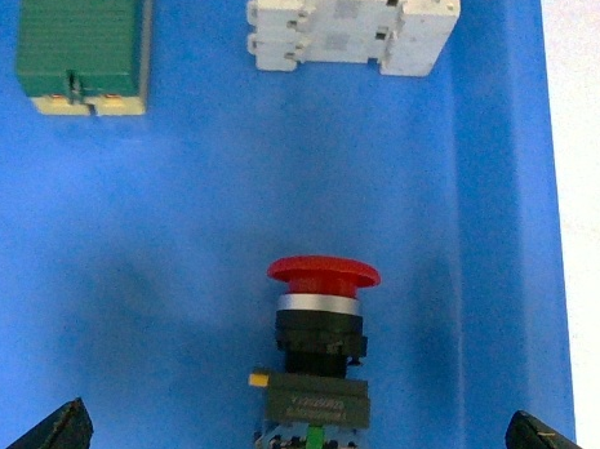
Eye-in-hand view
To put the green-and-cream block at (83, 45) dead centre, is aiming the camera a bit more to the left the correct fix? yes
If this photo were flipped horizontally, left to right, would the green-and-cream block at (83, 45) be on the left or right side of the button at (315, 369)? right
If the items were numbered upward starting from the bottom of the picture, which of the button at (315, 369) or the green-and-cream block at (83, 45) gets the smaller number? the button
